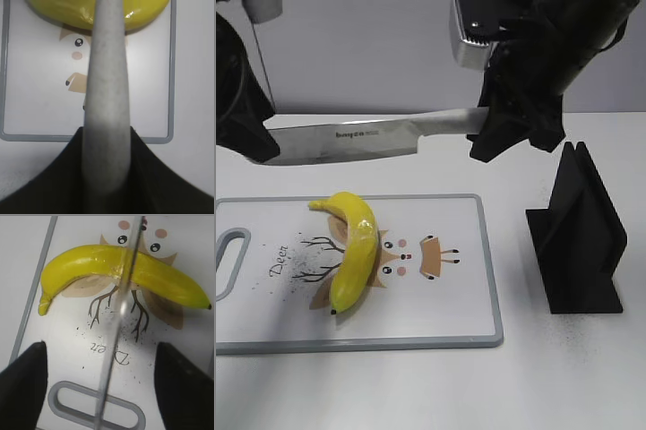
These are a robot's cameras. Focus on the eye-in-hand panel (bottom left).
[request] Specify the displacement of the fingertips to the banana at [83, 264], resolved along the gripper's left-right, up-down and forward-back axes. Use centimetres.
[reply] 1.7 cm to the left / 0.2 cm up / 17.1 cm forward
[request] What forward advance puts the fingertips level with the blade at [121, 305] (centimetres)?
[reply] 17.7 cm
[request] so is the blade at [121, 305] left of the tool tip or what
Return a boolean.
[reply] false
